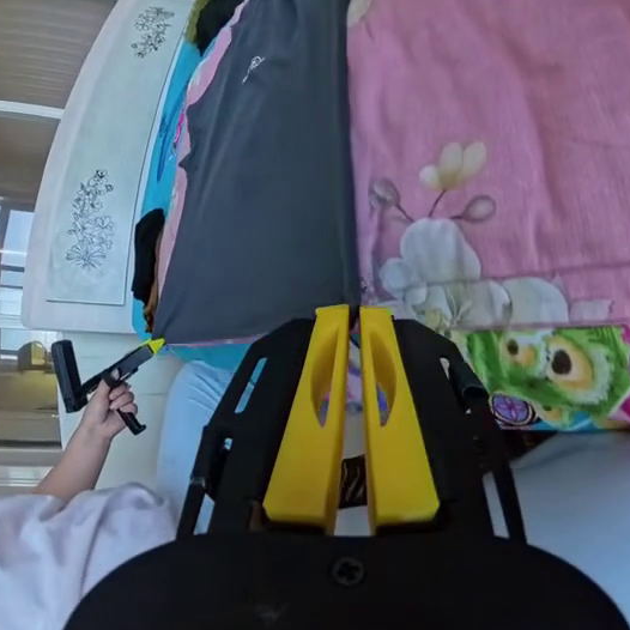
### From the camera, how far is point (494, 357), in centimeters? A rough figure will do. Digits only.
17

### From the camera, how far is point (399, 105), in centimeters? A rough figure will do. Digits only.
21

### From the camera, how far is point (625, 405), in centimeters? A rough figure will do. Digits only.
11

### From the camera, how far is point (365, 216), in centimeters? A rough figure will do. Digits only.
24

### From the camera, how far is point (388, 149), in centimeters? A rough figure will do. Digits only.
22

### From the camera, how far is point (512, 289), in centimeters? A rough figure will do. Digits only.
15

